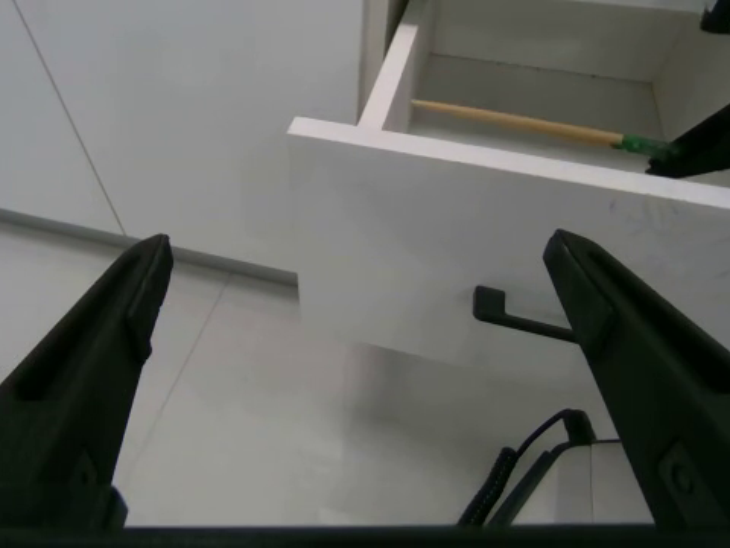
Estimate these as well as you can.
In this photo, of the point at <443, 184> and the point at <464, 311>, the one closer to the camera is the point at <443, 184>.
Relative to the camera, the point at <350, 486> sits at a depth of 0.66 meters.
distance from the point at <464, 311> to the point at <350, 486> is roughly 0.40 meters
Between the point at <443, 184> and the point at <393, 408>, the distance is 0.51 meters.
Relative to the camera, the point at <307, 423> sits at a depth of 0.71 meters.
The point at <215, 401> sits 0.73 meters from the camera.
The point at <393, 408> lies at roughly 0.73 meters from the camera.
